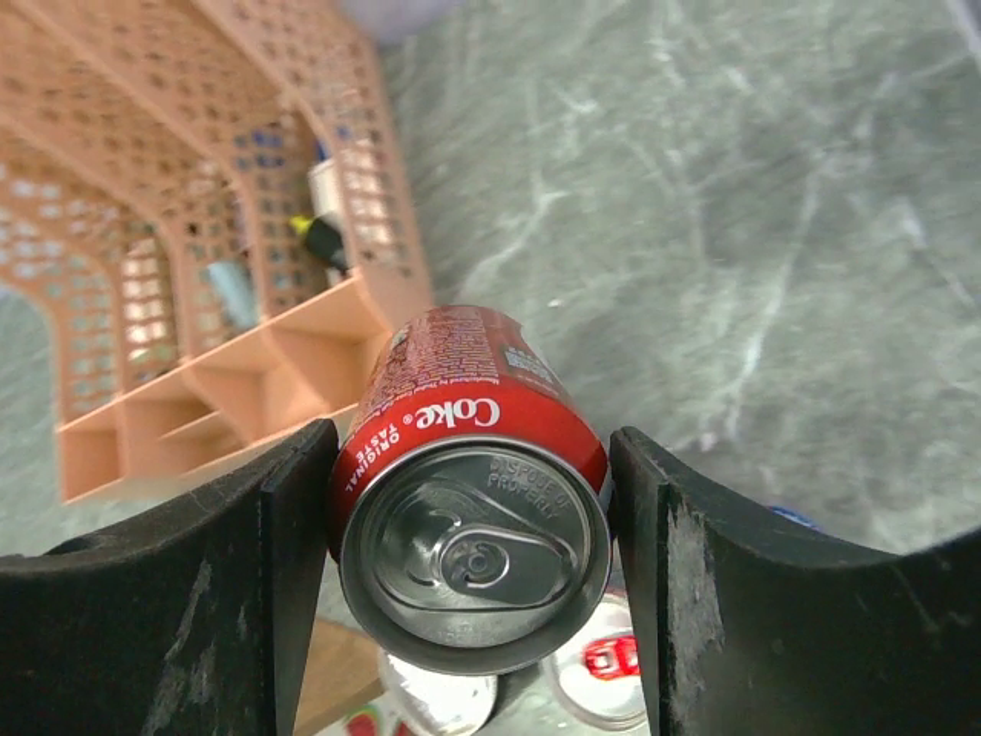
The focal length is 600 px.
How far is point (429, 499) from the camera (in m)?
0.12
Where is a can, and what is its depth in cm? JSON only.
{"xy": [468, 491], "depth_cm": 11.5}
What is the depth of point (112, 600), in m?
0.06
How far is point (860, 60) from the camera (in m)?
0.35
